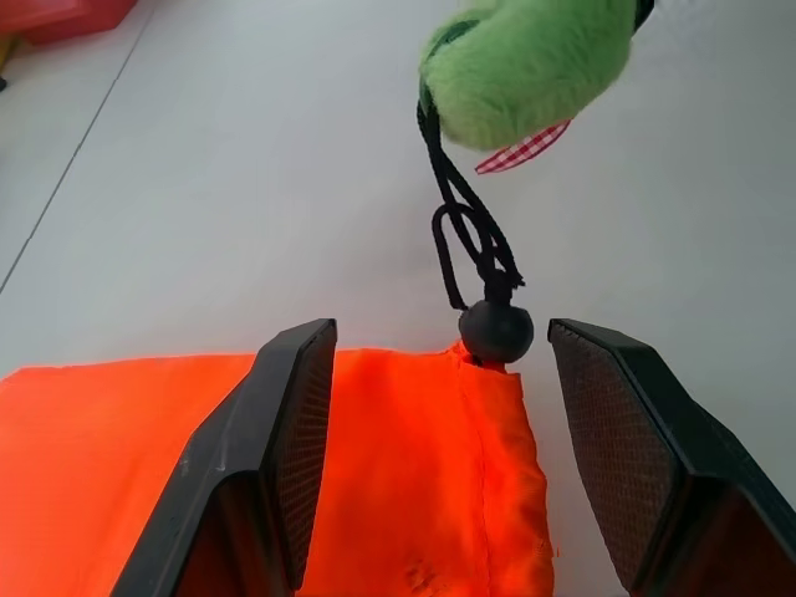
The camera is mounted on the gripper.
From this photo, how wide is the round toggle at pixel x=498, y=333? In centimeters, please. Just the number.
1.6
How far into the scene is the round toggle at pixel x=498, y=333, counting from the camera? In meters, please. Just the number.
0.108
